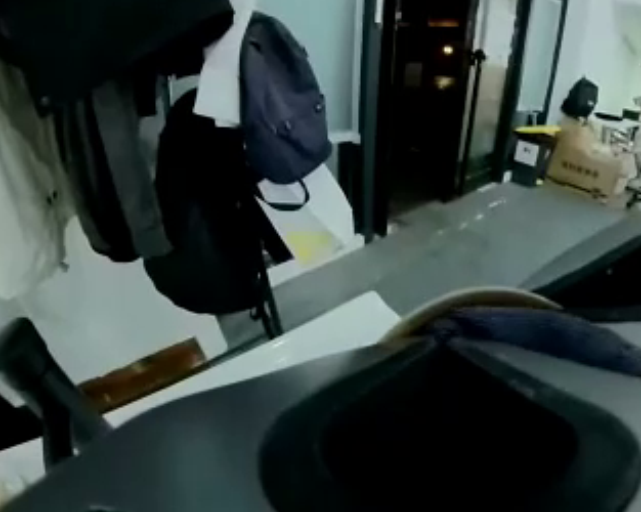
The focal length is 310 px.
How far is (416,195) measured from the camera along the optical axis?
233.4cm

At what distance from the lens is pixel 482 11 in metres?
1.41

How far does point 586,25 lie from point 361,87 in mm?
2649

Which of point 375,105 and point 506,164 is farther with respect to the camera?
point 506,164

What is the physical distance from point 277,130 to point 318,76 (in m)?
0.89

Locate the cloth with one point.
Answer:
(562,340)

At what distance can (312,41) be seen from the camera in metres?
1.20

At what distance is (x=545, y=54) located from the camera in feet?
6.58

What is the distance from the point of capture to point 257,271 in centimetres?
82.3

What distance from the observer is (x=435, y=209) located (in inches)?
85.00

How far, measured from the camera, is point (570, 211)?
2022mm

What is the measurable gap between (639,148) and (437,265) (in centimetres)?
274.6

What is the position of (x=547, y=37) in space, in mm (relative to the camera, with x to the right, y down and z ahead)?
(2034, -2061, 1896)

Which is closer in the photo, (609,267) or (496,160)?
(609,267)

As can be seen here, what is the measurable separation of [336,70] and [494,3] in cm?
137.0

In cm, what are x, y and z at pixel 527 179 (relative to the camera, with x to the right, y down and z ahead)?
(191.2, -68.1, 239.1)

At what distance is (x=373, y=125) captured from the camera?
1481 millimetres

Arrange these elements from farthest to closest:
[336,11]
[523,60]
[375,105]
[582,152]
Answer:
[582,152] → [523,60] → [375,105] → [336,11]
